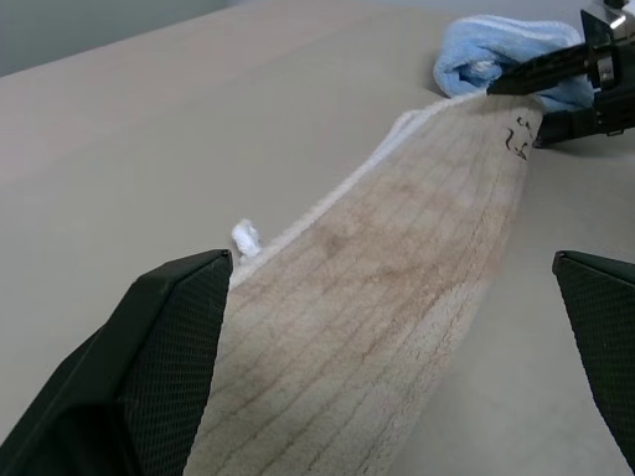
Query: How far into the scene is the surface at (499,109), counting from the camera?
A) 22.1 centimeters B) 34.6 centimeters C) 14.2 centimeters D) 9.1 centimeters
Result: B)
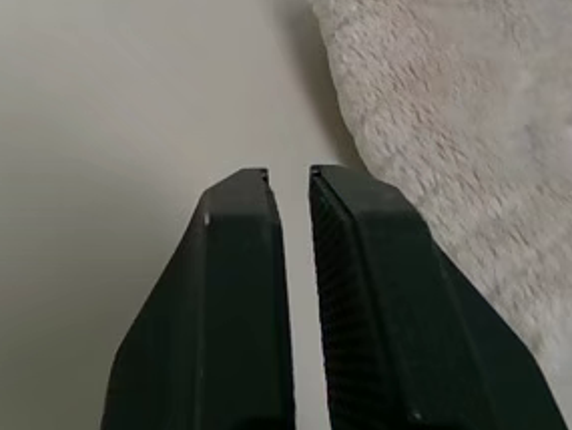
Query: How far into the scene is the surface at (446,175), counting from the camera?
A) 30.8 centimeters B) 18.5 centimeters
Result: B)
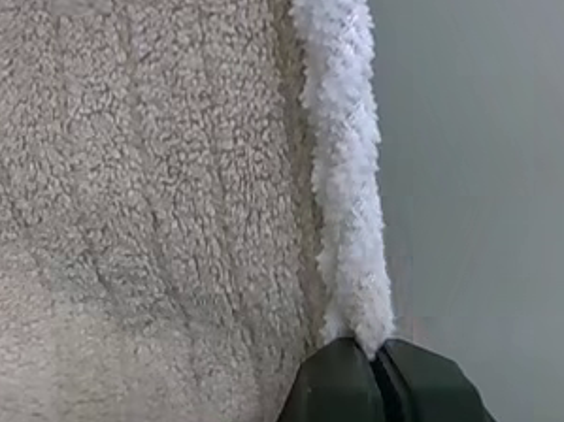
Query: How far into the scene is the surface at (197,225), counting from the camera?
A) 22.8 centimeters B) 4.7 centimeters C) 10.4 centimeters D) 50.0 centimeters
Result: C)
